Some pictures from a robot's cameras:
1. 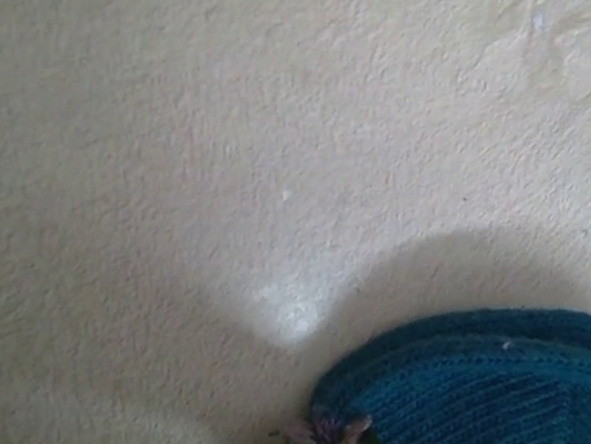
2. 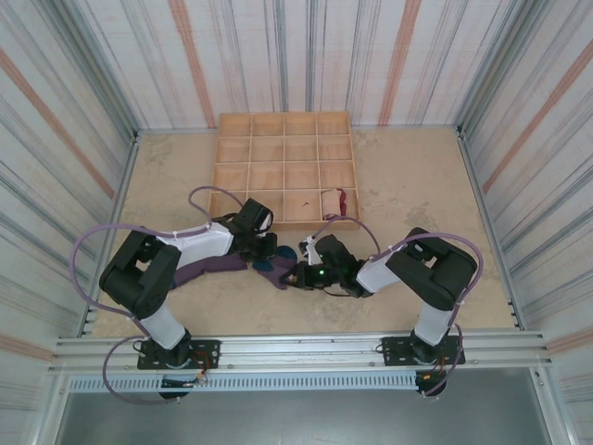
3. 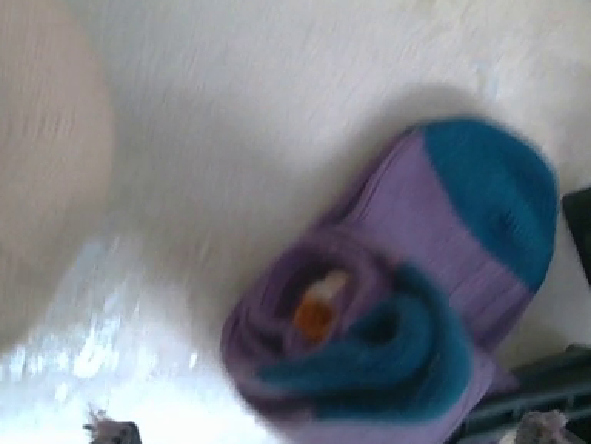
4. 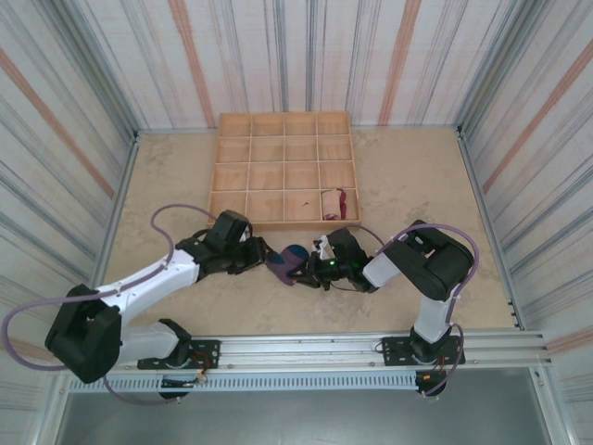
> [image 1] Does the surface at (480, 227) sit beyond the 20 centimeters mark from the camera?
no
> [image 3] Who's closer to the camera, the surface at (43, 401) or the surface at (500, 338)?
surface at (43, 401)
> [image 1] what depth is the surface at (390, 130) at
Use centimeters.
9.2
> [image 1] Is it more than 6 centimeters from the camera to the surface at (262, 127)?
yes
